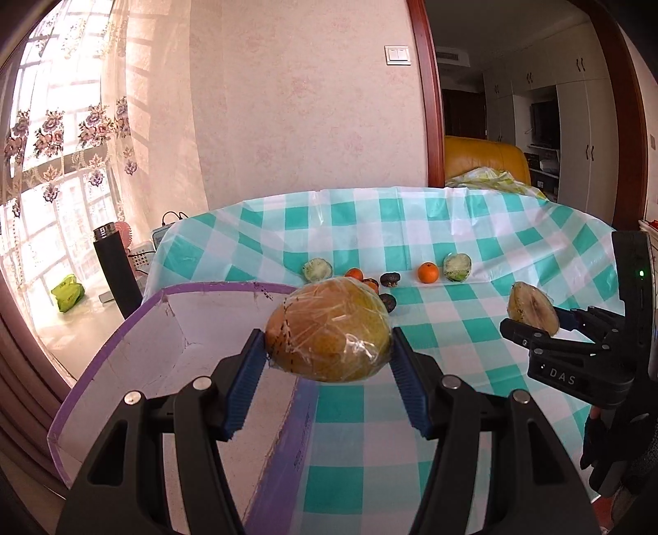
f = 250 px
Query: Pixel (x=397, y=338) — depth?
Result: 10.4 centimetres.
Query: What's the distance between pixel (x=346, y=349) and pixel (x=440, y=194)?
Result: 56.8 centimetres.
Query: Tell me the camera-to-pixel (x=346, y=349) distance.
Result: 9.5 centimetres.
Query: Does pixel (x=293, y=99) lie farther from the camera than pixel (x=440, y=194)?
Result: Yes.
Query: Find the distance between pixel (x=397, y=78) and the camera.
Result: 70.0 centimetres.
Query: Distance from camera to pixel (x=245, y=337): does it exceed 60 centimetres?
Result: No.
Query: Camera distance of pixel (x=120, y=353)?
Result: 23.9 centimetres.
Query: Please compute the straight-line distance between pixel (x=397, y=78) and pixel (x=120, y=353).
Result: 106.6 centimetres.
